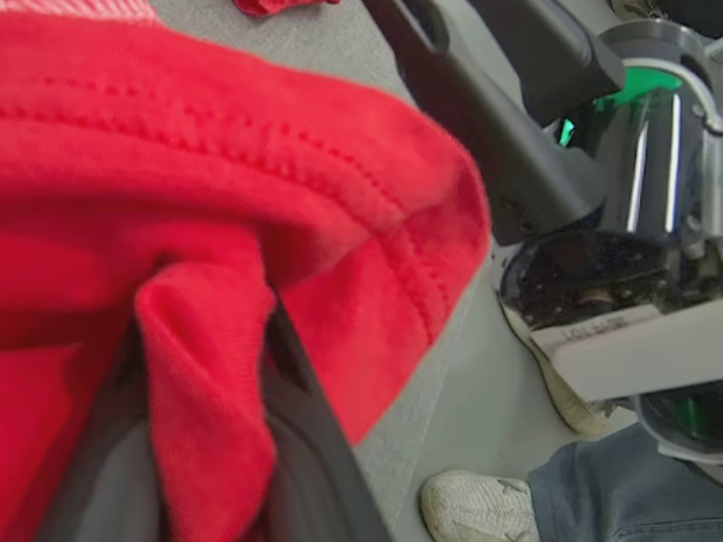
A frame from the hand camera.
point (693, 336) depth from viewpoint: 0.143m.
point (682, 116) depth from viewpoint: 0.163m.
camera range to point (682, 205): 0.150m.
point (586, 319) observed depth: 0.152m.
